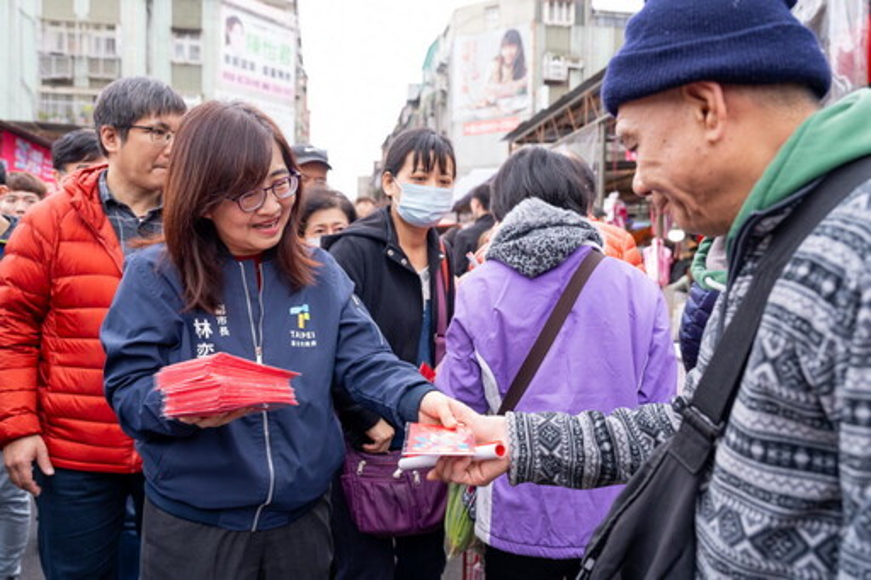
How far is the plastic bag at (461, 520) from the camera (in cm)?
253.5
